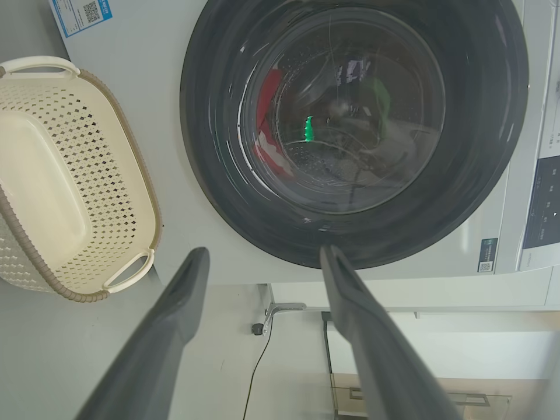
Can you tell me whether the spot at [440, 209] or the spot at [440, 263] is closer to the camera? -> spot at [440, 209]
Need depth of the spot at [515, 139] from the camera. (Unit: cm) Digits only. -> 34.1
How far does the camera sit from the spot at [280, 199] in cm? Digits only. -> 43.9
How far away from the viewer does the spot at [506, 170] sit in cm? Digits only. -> 37.6
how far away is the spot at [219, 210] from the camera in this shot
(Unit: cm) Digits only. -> 43.4
